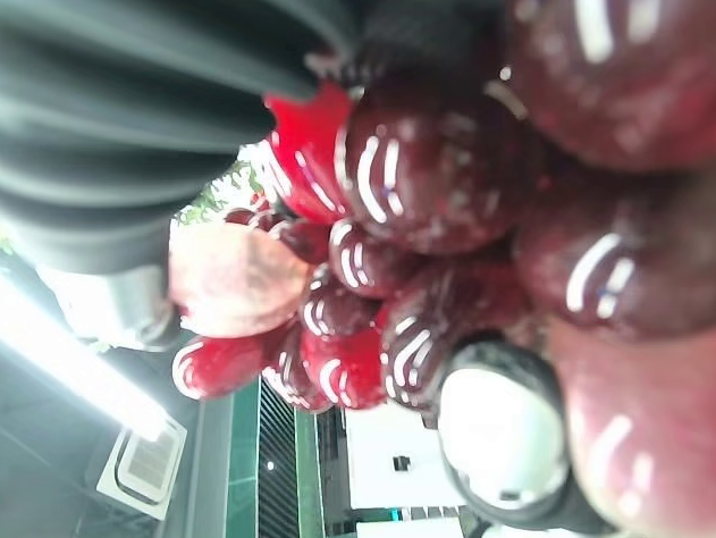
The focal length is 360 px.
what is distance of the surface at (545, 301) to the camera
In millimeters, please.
65
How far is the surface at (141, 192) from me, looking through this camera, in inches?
2.4
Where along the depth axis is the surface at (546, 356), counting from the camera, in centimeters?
6.6
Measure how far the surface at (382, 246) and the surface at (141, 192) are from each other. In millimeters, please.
51
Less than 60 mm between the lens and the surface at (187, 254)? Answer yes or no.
no
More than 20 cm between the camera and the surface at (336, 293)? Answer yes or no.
no
